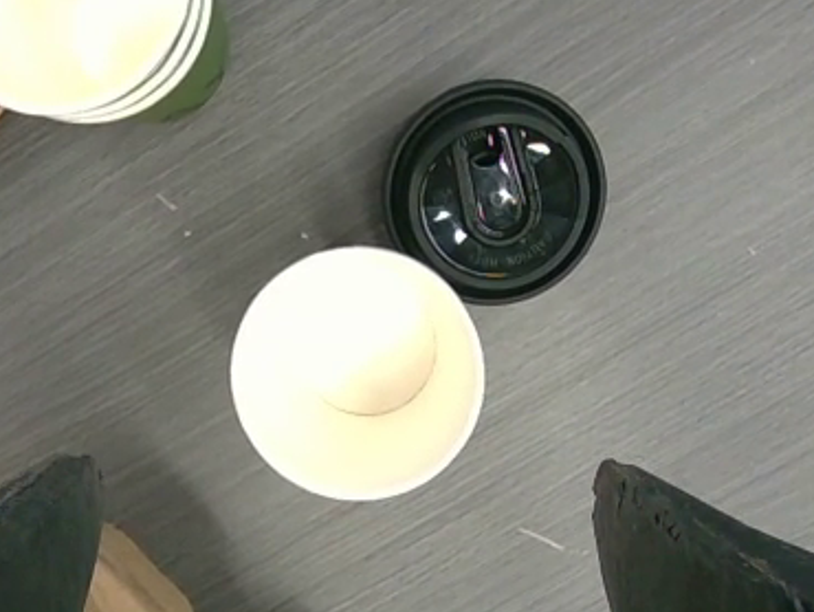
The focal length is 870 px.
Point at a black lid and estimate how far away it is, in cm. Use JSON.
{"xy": [498, 183], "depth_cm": 33.4}
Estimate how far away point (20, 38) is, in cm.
29.9
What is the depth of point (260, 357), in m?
0.316
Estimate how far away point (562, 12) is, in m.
0.391
